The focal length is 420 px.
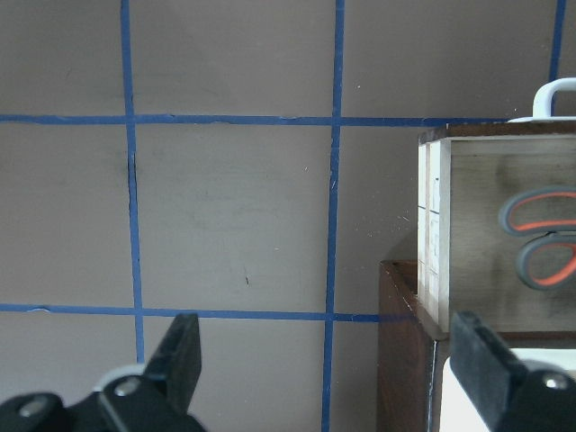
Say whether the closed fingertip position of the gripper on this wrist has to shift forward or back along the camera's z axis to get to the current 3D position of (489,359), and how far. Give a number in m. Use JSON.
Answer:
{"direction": "back", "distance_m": 0.044}

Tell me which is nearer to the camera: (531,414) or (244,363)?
(531,414)

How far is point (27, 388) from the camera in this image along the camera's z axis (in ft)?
1.750

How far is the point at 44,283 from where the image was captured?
51.0 cm

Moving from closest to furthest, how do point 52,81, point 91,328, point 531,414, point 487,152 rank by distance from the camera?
point 531,414 → point 487,152 → point 52,81 → point 91,328

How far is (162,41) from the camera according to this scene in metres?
0.462

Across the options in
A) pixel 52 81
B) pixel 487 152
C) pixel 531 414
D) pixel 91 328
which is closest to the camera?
pixel 531 414

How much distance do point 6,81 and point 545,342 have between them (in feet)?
1.951

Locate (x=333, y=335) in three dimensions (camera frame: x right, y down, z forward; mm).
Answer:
(46, 146, 509)

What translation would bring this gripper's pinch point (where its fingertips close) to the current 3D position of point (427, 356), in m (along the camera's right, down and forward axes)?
(0.085, 0.064, 0.145)

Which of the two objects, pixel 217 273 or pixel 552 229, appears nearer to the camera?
pixel 552 229

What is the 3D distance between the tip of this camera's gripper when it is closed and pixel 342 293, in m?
0.349

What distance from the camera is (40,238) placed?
501 millimetres

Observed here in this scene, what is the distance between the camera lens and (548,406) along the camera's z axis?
90 mm

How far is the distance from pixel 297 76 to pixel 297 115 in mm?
42

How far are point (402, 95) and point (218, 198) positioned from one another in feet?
0.779

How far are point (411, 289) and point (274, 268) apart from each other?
0.552ft

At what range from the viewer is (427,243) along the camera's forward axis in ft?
1.160

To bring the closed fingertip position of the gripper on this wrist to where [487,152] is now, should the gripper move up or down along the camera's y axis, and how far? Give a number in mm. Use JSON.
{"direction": "up", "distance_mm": 90}

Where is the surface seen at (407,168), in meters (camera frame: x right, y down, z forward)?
(0.127, -0.052, 0.477)

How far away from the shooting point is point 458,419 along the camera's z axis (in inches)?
11.62

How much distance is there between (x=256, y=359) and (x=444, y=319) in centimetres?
26.7

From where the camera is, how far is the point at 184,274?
1.650 feet

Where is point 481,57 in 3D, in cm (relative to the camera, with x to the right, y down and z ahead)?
(20.4, -17.2, 45.8)

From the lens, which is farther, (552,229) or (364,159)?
(364,159)

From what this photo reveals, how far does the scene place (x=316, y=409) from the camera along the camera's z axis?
20.69 inches

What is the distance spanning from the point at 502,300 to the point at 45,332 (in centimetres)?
51.9
